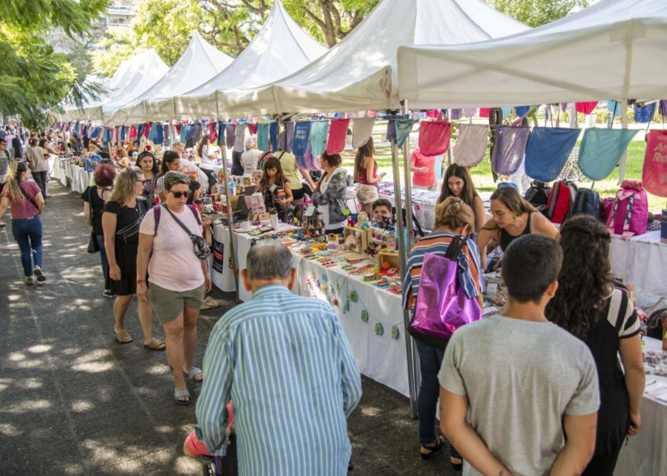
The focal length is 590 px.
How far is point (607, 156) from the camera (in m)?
3.199
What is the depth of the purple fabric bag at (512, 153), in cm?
372.1
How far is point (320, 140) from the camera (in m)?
5.551
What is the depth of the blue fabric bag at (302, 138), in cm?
585.9
